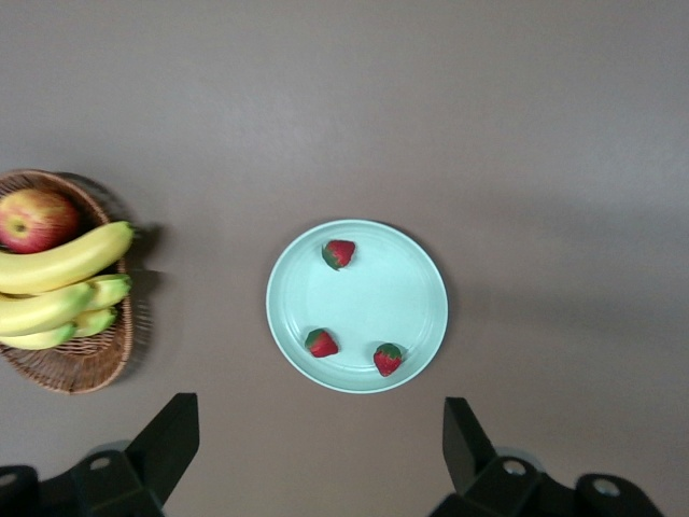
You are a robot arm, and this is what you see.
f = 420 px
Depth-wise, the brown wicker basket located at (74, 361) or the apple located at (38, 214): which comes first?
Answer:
The apple.
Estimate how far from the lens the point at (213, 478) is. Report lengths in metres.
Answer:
0.568 m.
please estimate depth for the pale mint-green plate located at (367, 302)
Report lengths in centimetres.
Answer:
47.2 cm.
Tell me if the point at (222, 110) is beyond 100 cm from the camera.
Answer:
No.
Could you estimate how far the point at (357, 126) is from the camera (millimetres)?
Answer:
433 mm.
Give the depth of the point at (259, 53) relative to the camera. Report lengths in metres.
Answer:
0.431 m.
